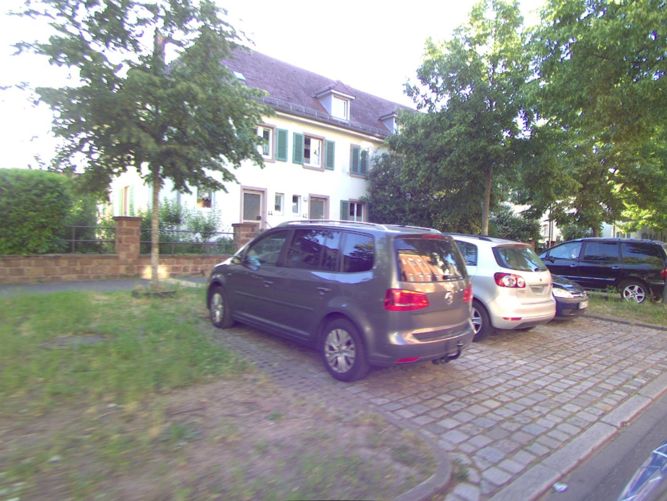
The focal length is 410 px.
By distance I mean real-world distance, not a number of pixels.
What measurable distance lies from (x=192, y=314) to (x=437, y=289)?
4183mm

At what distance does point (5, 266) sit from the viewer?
358 inches

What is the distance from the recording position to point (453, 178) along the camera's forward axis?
55.4 feet

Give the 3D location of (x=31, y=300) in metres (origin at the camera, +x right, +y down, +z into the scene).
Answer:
(-4.82, 0.76, 6.63)

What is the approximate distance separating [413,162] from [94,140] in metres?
11.6

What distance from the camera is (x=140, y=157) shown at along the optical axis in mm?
7117

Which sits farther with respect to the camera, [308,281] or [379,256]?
[308,281]

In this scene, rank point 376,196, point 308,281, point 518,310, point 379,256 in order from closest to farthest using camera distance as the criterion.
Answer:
point 379,256 → point 308,281 → point 518,310 → point 376,196

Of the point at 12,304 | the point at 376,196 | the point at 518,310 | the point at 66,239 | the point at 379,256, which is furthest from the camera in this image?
the point at 376,196

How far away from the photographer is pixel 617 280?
11252 mm

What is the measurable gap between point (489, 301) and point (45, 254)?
31.6 ft

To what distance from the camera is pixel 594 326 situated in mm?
7712

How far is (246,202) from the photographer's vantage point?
1739cm

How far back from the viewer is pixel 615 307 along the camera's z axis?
9.28 meters

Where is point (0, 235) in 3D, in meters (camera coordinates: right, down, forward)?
(-7.42, -0.32, 9.23)

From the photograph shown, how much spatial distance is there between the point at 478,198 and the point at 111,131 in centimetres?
1537

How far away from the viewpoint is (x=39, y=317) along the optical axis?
5.75 m

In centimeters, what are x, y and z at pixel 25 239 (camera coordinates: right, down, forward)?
(-702, -25, 944)

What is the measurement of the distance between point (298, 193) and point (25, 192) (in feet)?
36.3

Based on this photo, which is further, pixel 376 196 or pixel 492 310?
pixel 376 196

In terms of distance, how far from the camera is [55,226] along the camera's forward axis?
9.86 meters

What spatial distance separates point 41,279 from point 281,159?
1080 cm

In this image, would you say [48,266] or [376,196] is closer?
[48,266]
